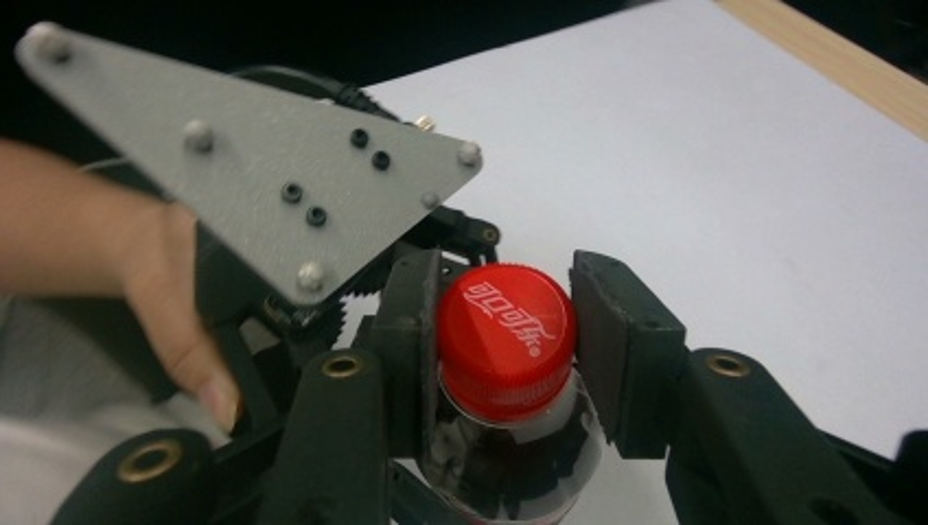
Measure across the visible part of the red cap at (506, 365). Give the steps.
Real size ≈ 3.2 cm
Opposite edges: (506, 263), (506, 421)
Size in the image = 421 - 263 = 158 px
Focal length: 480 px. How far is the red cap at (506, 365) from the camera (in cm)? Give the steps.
Distance from the camera = focal length × real size / size in the image = 480 × 3.2 / 158 = 9.7 cm
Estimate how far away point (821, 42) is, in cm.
48.8
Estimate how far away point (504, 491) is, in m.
0.125
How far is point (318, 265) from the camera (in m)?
0.102
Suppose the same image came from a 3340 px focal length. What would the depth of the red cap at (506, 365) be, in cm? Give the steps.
Distance from the camera = focal length × real size / size in the image = 3340 × 3.2 / 158 = 67.6 cm
